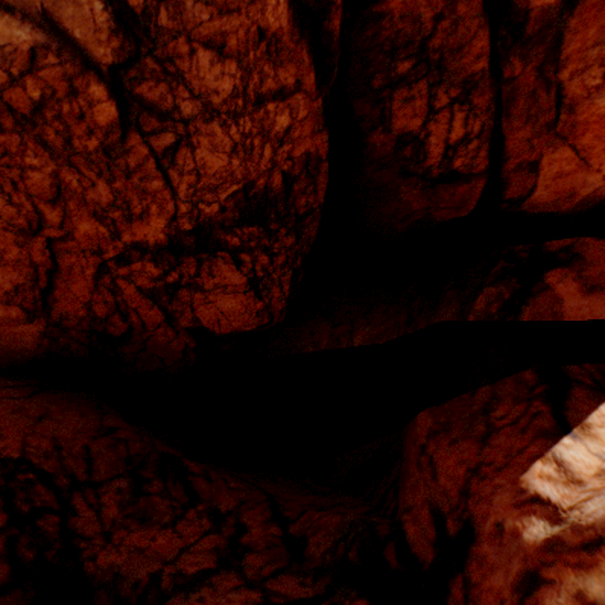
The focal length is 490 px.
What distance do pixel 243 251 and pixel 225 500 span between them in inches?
130

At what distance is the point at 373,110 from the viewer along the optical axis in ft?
20.8

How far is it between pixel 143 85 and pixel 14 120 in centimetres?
173

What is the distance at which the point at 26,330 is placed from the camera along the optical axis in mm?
7750

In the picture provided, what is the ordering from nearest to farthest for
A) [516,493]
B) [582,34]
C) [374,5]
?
[516,493] → [374,5] → [582,34]

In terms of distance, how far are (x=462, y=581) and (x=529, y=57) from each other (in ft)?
19.4

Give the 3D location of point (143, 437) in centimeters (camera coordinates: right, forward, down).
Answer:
(-238, 723, 194)

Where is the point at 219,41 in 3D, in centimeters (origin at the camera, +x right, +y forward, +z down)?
(-98, 529, -304)

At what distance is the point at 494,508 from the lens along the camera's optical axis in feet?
13.8

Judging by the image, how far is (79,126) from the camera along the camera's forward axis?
565 centimetres

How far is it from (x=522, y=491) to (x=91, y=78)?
609 cm

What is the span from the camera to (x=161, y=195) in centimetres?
635

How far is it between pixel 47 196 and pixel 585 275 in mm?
7182

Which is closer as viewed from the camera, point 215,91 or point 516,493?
point 516,493

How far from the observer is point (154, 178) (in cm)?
622

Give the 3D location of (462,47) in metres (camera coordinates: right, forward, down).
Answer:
(1.92, 5.78, -3.11)

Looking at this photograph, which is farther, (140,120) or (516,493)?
(140,120)

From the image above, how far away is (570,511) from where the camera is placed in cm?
397

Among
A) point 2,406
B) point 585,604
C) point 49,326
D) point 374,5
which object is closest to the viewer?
point 585,604

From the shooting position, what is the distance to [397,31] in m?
5.62

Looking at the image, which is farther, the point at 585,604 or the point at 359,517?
the point at 359,517

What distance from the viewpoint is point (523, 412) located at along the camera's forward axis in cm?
480

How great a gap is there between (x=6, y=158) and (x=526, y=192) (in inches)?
286
